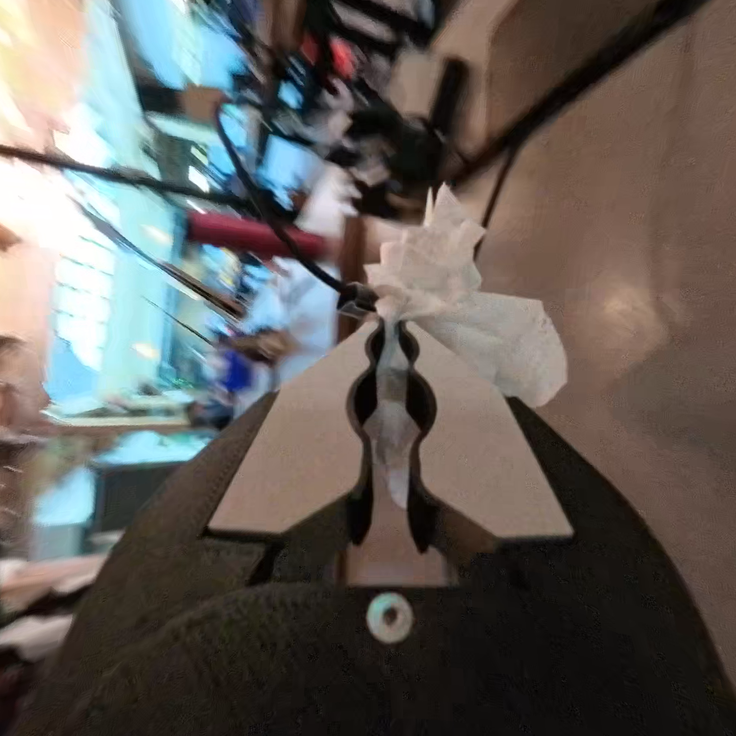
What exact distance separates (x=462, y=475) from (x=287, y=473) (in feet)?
0.11

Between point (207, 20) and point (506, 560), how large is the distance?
87.10 inches

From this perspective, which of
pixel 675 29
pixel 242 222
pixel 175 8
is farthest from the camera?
pixel 175 8

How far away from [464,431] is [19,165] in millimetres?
6838

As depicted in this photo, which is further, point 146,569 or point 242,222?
point 242,222

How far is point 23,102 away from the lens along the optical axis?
4.75m

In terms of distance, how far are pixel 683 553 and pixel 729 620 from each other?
23 millimetres

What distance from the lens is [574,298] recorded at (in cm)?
20.4

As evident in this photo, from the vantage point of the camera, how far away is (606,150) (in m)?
0.19

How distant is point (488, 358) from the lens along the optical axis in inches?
5.56

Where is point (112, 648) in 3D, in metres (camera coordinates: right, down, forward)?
(-0.033, 0.037, 0.054)

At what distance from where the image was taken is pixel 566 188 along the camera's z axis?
0.696ft

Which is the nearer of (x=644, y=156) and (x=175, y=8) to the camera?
(x=644, y=156)

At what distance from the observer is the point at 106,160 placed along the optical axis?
16.671 ft

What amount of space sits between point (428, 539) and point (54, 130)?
23.233ft

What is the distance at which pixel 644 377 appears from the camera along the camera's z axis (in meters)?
0.17

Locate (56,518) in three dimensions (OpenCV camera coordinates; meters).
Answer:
(-4.026, 1.958, 5.336)

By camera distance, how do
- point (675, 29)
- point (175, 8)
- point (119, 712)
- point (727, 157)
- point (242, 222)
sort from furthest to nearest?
1. point (175, 8)
2. point (242, 222)
3. point (675, 29)
4. point (727, 157)
5. point (119, 712)

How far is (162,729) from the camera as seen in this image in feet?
0.14

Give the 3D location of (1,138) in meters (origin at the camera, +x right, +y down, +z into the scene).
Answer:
(-4.187, -2.652, 4.611)

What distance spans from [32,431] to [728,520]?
22.427ft

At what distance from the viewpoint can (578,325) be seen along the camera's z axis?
200 millimetres
